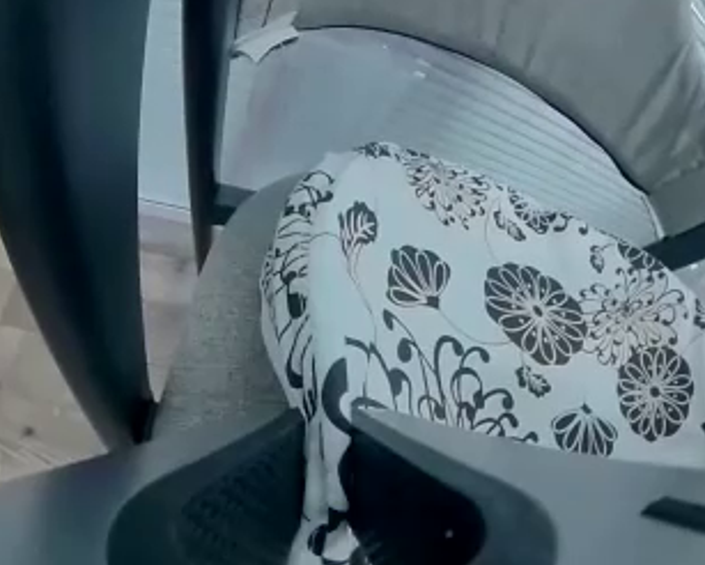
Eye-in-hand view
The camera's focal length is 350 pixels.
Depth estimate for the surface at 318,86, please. The distance between the camera and the surface at 318,86 comes out to 16.4 inches.
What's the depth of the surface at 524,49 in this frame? The depth of the surface at 524,49 is 10.5 inches.
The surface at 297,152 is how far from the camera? In camera coordinates, the surface at 297,152 has a depth of 20.0 inches.
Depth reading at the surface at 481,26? The surface at 481,26 lies at roughly 9.7 inches from the camera.
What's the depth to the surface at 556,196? In this image, the depth of the surface at 556,196 is roughly 24.7 inches.
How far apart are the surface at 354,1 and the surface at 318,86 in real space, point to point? In the real scene, the surface at 354,1 and the surface at 318,86 are separated by 10.1 inches, point to point.
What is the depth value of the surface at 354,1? From where the picture was taken, the surface at 354,1 is about 7.1 inches away.
